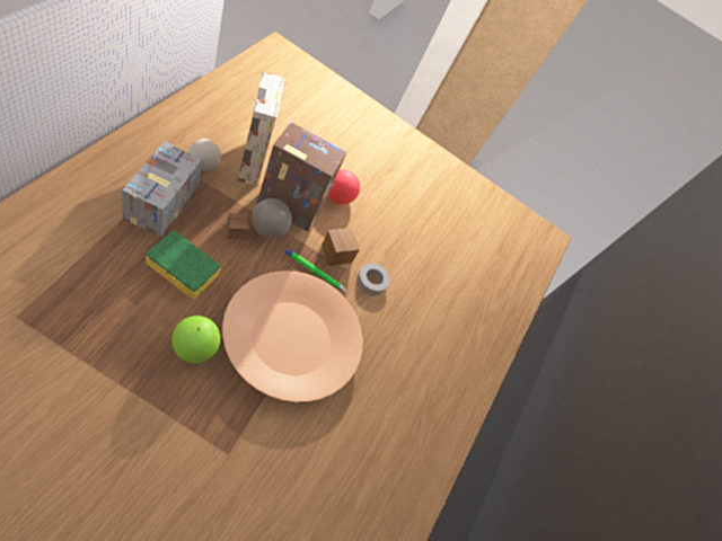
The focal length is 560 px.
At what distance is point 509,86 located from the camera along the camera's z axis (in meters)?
2.110

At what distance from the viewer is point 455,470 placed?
83.7 cm

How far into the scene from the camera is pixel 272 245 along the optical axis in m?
0.940

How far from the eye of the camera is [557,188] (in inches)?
106.32

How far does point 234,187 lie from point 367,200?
0.254 metres

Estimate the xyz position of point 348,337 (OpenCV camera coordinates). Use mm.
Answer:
(-21, 106, 876)

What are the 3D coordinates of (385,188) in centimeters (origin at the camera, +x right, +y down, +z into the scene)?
(4.6, -16.1, 110.1)

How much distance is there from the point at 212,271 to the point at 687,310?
64.9cm

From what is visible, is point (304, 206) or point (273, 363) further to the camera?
point (304, 206)

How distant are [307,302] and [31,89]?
0.615m

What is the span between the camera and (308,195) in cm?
91.1

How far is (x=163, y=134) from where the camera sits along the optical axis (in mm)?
988

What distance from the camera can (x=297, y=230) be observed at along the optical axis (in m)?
0.974

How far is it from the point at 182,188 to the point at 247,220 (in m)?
0.116

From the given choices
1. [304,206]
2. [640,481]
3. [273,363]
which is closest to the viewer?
[640,481]

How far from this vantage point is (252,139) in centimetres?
90.4

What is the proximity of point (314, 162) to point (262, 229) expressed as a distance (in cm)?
13.9

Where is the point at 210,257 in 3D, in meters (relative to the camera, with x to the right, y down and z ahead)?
(-0.235, -0.020, 0.854)

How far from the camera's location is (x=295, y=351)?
84.6cm

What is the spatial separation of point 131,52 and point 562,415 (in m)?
1.047

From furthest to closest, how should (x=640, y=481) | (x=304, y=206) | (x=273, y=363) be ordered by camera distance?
(x=304, y=206)
(x=273, y=363)
(x=640, y=481)

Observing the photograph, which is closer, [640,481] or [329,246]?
[640,481]
